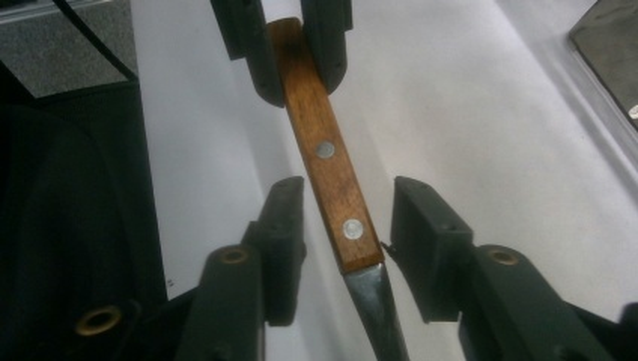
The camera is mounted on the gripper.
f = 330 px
width of the riveted wooden handle?
About 1.3 cm
Guess how far the riveted wooden handle is from the lens.
About 10.3 cm
